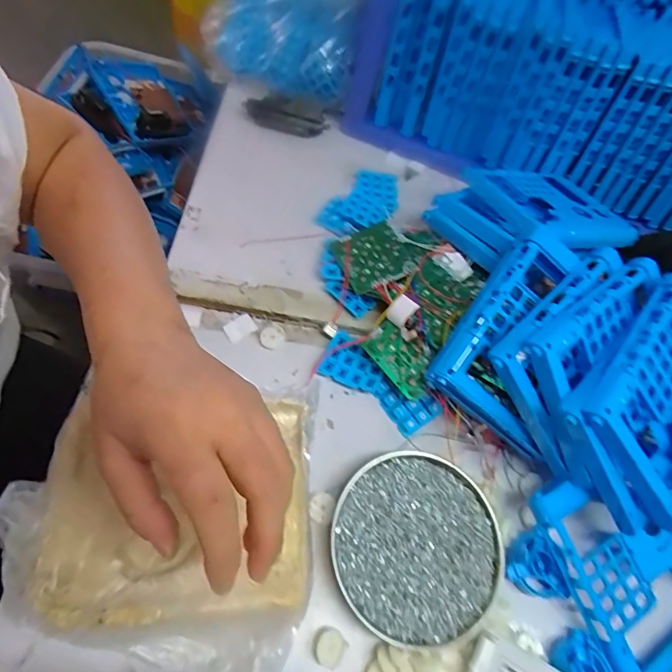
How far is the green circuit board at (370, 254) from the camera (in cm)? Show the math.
Opposite edges: (351, 289), (423, 251)
Real size ≈ 8.2 cm
Apparent size = √((423 − 351)² + (289 − 251)²) = 81 px
Focal length ≈ 440 px
Depth = focal length × real size / apparent size = 440 × 8.2 / 81 = 44.5 cm
